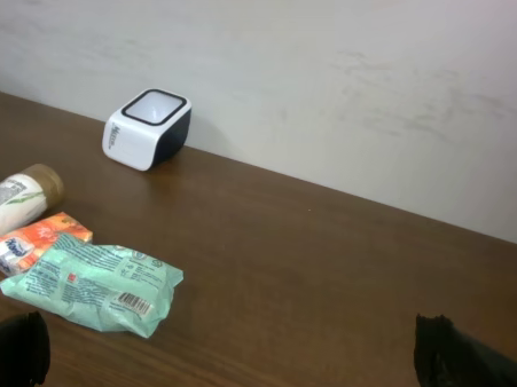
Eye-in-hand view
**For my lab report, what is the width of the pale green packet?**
65 millimeters

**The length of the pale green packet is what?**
108 millimeters

